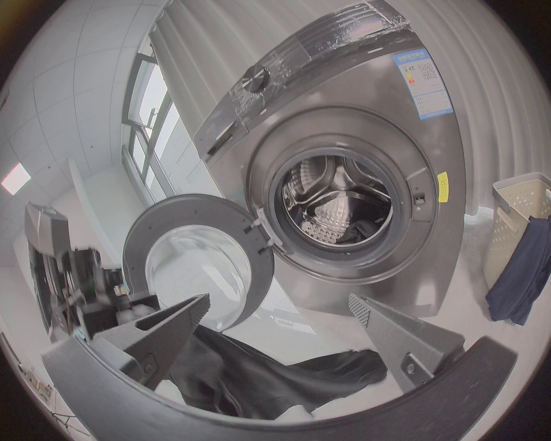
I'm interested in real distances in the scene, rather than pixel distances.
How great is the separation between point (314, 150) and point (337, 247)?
303 millimetres

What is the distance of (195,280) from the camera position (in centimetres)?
36.2

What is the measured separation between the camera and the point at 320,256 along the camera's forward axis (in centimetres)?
42.3

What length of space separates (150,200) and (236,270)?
3.617 m

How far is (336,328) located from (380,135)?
0.641 meters

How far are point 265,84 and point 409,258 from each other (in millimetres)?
477

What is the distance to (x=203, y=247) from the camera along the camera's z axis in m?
0.352

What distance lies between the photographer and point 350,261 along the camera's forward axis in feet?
1.192

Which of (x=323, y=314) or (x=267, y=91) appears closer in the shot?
(x=267, y=91)

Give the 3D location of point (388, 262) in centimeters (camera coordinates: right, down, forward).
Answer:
(27.3, 10.4, 30.4)

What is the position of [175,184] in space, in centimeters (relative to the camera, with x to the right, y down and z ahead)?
(-162.9, -58.2, 209.3)

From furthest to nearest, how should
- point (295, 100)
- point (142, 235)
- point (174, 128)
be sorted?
point (174, 128) → point (142, 235) → point (295, 100)

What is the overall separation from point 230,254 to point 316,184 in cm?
44.2

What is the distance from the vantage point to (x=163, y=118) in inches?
56.79

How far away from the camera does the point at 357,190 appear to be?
0.523 metres

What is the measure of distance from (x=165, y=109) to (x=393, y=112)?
2350mm

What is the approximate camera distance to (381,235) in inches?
13.03

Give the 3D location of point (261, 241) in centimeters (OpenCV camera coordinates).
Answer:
(-4.4, 6.2, 42.4)

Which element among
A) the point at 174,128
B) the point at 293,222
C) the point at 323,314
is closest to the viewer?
the point at 293,222

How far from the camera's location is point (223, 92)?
2.424ft

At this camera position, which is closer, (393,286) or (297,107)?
(297,107)

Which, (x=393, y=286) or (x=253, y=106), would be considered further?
(x=393, y=286)

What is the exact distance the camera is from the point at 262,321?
2.213 ft
